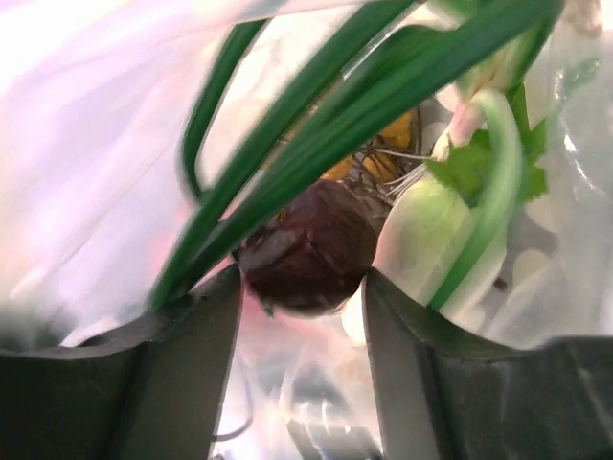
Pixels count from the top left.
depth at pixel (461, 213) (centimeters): 13.8
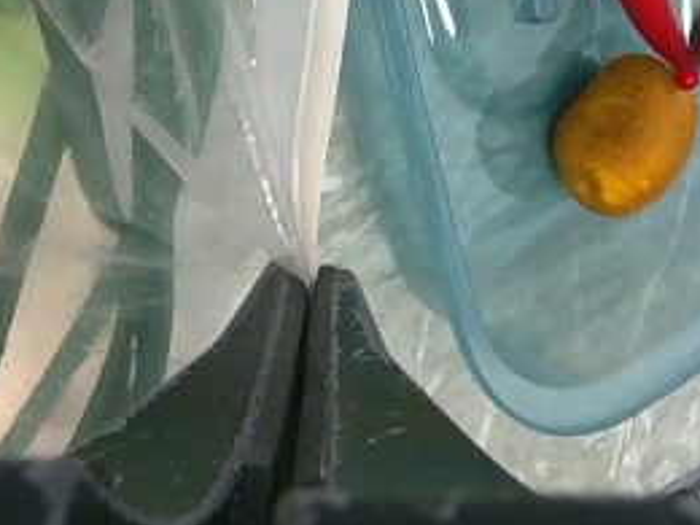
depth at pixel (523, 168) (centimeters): 44.2
